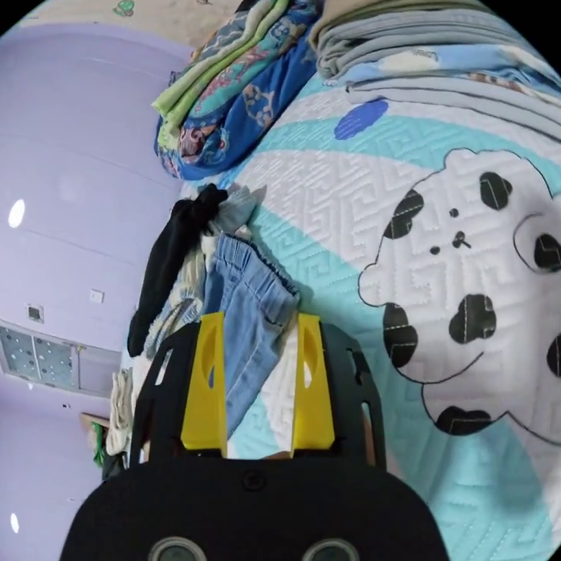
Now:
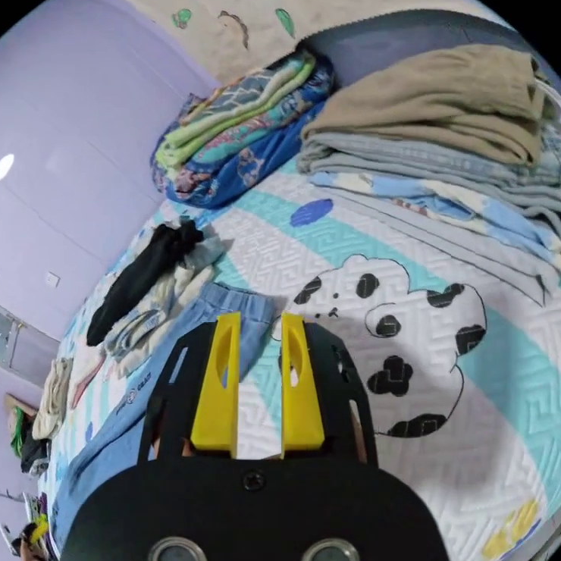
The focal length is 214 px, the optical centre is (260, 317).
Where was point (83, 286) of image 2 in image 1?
[129, 292]
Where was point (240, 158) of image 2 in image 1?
[245, 97]
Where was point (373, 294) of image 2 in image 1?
[509, 203]
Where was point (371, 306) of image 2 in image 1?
[514, 222]
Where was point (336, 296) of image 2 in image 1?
[454, 213]
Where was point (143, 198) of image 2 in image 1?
[164, 190]
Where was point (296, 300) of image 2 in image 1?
[387, 233]
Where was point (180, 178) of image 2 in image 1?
[181, 141]
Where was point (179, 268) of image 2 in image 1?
[205, 239]
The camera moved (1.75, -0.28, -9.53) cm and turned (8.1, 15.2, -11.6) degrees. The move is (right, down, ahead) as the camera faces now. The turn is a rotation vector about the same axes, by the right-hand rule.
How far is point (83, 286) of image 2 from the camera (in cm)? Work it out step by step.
Same point in image 1: (129, 292)
Lens distortion: too large to triangulate
Estimated depth: about 122.4 cm
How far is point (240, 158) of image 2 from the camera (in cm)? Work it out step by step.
Same point in image 1: (245, 97)
Lens distortion: too large to triangulate
Estimated depth: about 41.2 cm
